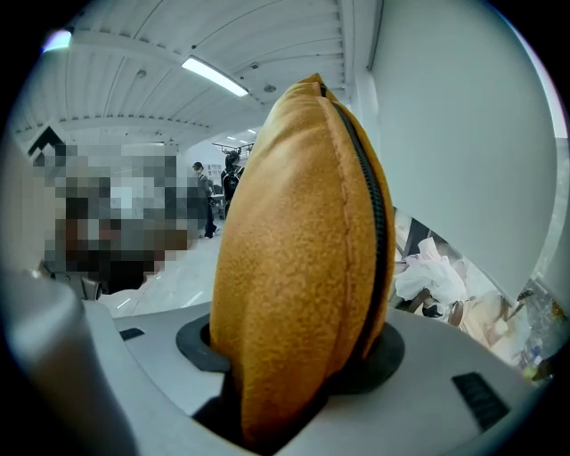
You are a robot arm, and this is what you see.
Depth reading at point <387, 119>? Close to 93.8 centimetres.
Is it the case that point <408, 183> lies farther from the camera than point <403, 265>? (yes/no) yes
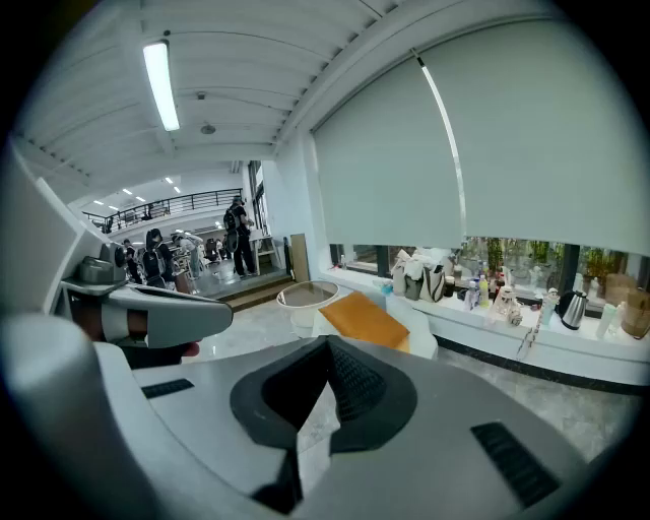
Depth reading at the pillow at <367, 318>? Close to 99.7 centimetres.
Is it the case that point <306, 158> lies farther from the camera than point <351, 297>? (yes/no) yes
